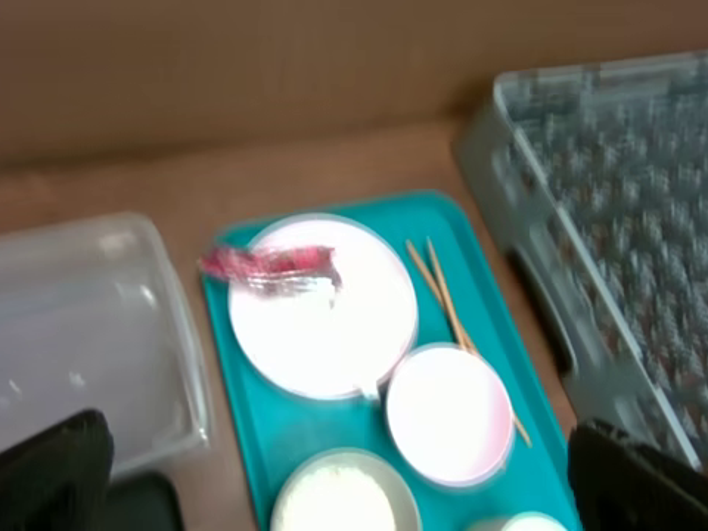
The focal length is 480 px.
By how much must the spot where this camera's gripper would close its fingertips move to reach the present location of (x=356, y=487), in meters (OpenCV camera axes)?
(0.005, 0.161, 0.325)

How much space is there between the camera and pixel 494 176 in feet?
1.834

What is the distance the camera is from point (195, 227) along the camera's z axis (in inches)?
19.53

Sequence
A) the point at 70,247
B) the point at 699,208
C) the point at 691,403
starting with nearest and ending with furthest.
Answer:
1. the point at 70,247
2. the point at 691,403
3. the point at 699,208

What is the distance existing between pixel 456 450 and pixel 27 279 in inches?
16.32

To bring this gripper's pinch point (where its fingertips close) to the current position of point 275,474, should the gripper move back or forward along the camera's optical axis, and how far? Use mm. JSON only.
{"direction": "forward", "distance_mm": 326}

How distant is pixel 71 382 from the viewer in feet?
1.335

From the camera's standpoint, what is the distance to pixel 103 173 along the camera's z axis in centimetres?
49.8

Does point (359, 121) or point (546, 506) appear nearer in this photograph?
point (546, 506)

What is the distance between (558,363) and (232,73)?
0.454 metres

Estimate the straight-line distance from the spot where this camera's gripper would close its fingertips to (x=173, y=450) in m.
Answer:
0.369

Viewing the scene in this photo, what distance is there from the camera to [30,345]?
0.409 metres

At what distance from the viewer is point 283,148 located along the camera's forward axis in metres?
0.563

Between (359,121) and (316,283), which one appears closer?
(316,283)

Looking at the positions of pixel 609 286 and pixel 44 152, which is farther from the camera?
pixel 609 286

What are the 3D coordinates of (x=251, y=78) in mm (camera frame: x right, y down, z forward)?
(-99, -180, 460)

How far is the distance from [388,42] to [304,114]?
120 mm

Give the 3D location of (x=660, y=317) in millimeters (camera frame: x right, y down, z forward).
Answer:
(359, 61, 566)

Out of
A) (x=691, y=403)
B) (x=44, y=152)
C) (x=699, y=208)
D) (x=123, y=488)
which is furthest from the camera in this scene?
(x=699, y=208)

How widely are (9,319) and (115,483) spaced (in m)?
0.172

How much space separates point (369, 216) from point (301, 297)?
12.7cm

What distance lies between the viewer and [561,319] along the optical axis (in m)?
0.512

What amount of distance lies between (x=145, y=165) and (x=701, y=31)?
0.737 meters

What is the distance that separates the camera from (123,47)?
38.2 cm

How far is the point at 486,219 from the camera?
0.588 m

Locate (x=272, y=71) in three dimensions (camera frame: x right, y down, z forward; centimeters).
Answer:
(-7.9, -18.7, 46.1)

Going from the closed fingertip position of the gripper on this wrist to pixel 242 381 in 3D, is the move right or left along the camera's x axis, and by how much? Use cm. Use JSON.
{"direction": "left", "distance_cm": 10.1}
